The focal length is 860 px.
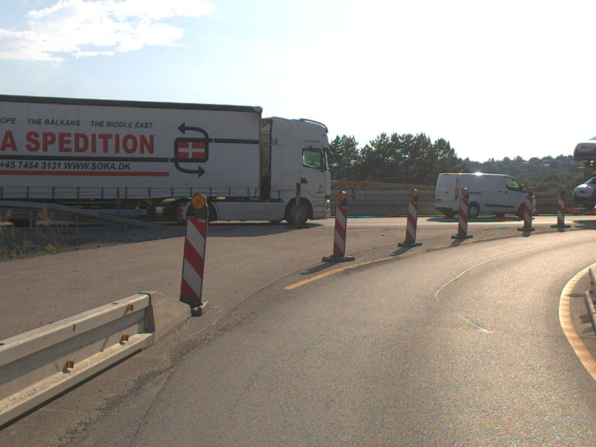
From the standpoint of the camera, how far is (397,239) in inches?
993

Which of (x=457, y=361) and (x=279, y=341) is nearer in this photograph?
(x=457, y=361)

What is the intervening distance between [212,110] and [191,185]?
2.64m

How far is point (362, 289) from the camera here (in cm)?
1420

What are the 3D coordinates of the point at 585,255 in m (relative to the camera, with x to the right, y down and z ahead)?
(7.24, 0.78, 21.46)

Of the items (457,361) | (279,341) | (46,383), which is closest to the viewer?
(46,383)

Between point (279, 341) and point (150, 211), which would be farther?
point (150, 211)

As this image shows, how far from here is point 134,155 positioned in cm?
2879

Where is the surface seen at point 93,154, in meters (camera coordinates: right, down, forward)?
(-6.72, -2.16, 28.26)

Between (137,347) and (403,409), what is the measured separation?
286cm

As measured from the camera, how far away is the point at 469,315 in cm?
1179

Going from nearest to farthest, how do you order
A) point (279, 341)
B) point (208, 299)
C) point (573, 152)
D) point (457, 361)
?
point (457, 361), point (279, 341), point (208, 299), point (573, 152)

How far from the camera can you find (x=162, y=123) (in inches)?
1148

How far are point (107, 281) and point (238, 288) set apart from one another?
2136 mm

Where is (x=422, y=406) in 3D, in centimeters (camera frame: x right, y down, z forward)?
(96, 134, 658)

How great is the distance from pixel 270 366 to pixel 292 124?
23693mm

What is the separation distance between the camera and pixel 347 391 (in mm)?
7024

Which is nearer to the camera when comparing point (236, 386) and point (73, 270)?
point (236, 386)

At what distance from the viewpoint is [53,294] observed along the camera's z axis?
12352 millimetres

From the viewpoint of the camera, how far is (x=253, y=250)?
2082cm

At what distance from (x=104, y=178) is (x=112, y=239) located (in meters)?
5.29

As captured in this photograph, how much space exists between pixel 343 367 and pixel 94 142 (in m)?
21.8

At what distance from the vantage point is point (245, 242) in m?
23.0
